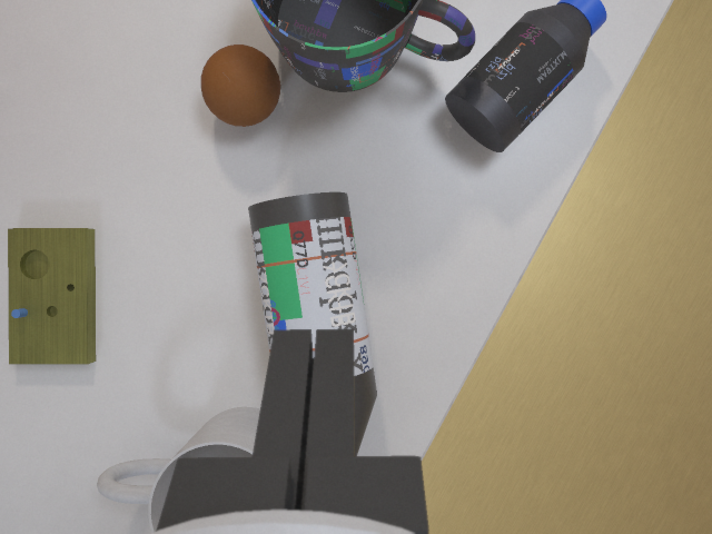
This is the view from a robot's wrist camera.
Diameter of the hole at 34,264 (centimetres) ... 2.0 centimeters
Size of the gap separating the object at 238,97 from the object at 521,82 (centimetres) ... 10.5 centimeters
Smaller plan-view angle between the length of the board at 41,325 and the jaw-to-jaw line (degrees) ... 90 degrees
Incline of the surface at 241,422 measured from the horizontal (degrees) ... 90 degrees
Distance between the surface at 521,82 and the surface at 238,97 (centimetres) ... 16.8 centimeters
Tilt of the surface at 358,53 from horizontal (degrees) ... 89 degrees
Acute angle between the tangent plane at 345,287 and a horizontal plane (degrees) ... 45 degrees
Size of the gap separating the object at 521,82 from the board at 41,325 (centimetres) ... 24.9 centimeters
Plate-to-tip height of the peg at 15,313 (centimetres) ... 0.9 centimeters
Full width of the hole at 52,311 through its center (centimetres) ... 0.7 centimeters
